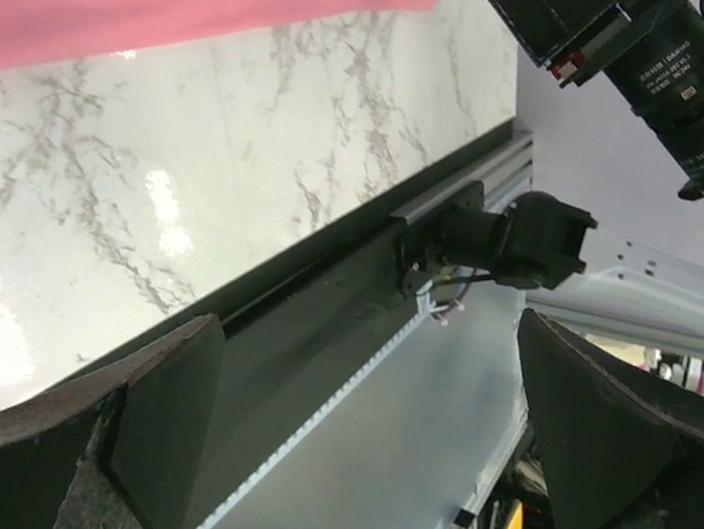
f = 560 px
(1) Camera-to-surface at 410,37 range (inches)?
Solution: 19.5 inches
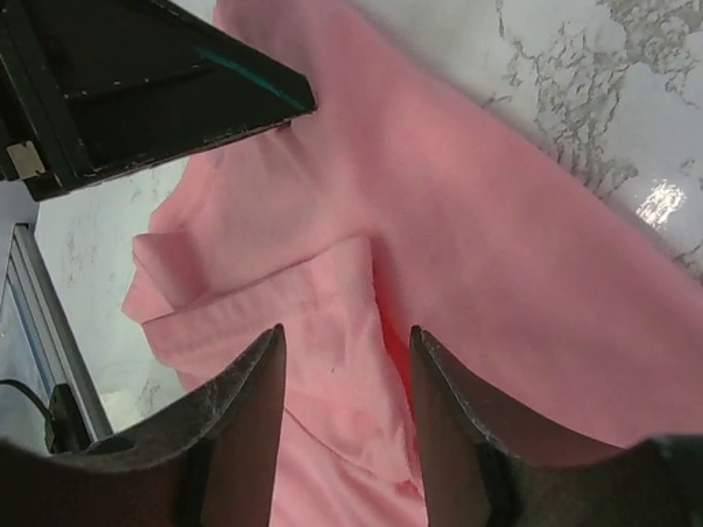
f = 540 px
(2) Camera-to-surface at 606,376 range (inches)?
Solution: 5.9 inches
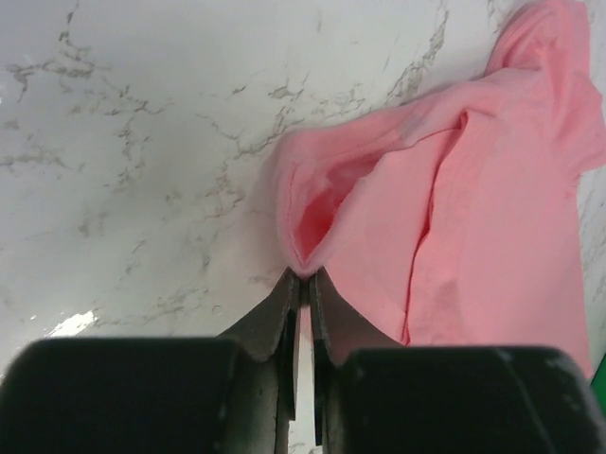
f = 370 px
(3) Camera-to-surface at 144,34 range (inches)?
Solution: 5.4 inches
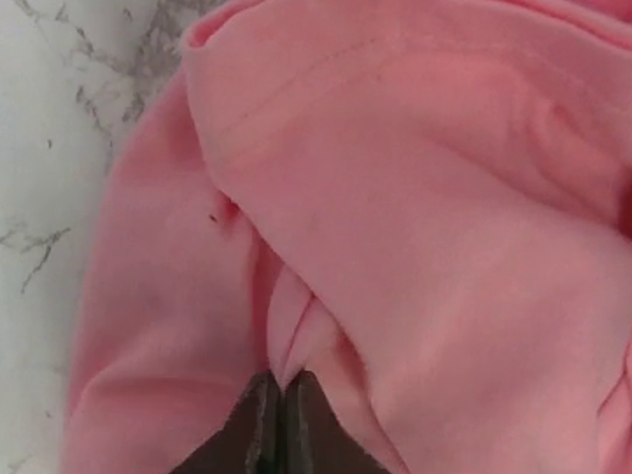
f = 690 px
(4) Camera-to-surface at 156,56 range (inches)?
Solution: 5.9 inches
